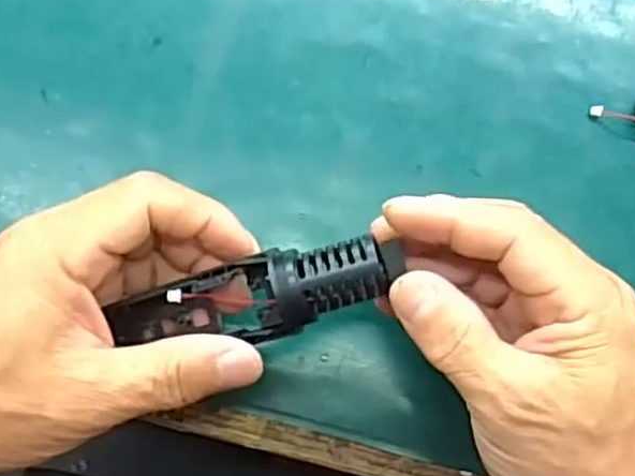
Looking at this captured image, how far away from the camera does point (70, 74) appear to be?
344 millimetres

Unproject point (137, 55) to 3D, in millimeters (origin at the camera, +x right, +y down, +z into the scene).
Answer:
(-76, -78, 344)

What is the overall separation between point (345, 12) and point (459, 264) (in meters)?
0.13

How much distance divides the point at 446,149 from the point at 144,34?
0.461ft

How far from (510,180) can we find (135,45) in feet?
0.57

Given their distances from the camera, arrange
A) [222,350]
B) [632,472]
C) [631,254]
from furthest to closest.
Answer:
[631,254] → [222,350] → [632,472]

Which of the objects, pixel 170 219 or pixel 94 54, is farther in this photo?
pixel 94 54

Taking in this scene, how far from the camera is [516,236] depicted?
24.7cm

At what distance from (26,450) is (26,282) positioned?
0.06 meters

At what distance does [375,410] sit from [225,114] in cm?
14.5

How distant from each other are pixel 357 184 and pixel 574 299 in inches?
4.88

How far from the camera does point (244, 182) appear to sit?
335 mm

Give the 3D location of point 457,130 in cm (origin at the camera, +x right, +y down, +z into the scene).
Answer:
(6.3, -4.8, 33.7)

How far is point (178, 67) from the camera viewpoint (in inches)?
13.52

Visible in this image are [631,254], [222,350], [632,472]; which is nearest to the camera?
[632,472]

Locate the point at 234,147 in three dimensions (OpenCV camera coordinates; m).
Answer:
(-0.035, -0.039, 0.339)

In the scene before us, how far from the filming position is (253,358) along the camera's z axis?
268 millimetres

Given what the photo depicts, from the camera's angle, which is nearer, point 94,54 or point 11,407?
point 11,407

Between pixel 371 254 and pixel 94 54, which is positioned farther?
pixel 94 54

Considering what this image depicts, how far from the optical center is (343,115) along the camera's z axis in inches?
13.34

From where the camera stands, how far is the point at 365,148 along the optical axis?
337mm

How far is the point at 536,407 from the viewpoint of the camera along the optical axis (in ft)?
0.77

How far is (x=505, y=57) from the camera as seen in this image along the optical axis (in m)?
0.34
